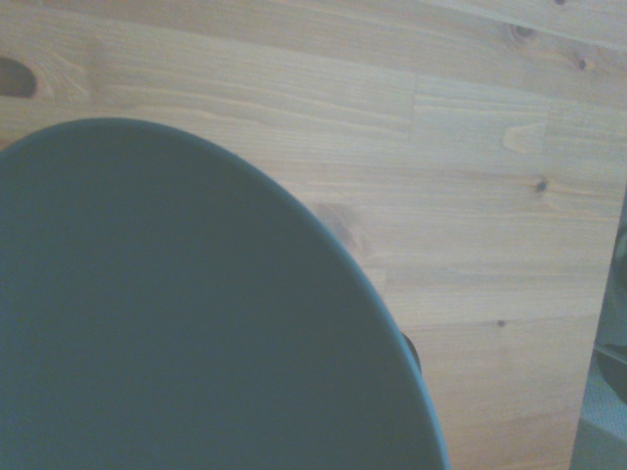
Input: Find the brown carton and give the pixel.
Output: not in this picture
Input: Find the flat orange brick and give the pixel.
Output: no flat orange brick in this image
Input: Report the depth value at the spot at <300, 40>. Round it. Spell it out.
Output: fifteen inches
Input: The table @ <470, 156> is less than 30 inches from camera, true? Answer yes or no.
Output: yes
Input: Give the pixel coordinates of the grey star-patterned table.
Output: not visible
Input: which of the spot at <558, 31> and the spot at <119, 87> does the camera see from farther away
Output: the spot at <558, 31>
